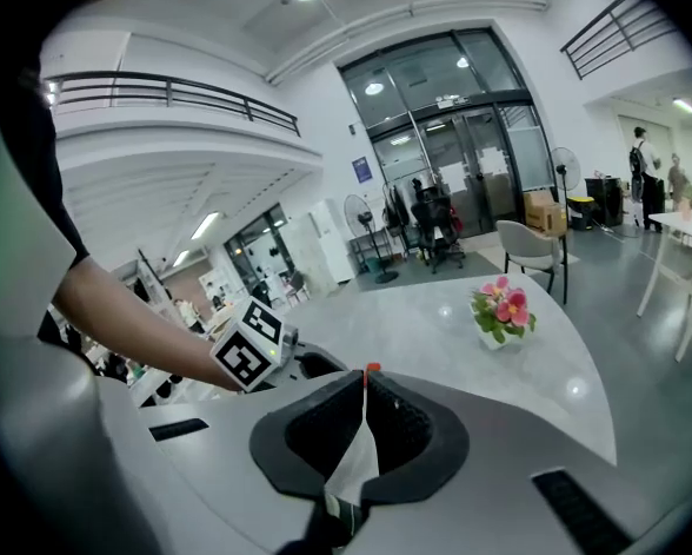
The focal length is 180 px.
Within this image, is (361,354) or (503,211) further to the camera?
(503,211)

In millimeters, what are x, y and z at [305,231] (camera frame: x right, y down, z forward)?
(-874, -981, 3756)

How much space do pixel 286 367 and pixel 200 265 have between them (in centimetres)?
691.8

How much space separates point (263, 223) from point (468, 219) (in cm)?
529.8

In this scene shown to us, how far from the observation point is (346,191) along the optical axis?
349.0cm

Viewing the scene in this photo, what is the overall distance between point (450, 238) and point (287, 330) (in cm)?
244.4

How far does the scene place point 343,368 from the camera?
263 mm

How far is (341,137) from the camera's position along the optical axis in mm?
3081

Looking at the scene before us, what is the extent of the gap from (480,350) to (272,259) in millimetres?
5740

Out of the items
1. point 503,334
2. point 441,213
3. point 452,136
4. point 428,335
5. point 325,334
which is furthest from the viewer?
point 452,136

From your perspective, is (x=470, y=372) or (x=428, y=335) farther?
(x=428, y=335)

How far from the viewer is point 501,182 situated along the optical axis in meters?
2.468

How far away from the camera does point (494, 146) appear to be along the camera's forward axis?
2.268m

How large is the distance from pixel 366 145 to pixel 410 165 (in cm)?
93.0

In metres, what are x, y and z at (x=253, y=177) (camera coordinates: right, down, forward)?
(-1.845, -1.962, 3.119)

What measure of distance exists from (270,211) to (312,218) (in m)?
1.938

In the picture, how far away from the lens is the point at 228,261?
17.957ft

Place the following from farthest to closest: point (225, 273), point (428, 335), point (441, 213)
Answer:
point (225, 273) > point (441, 213) > point (428, 335)

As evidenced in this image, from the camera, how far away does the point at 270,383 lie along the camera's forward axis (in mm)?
180

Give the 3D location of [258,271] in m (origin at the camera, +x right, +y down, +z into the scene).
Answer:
(-2.910, -0.208, 5.688)

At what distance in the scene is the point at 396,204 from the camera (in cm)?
321.0

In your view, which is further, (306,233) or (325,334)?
(306,233)

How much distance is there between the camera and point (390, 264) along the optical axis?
354.9 cm
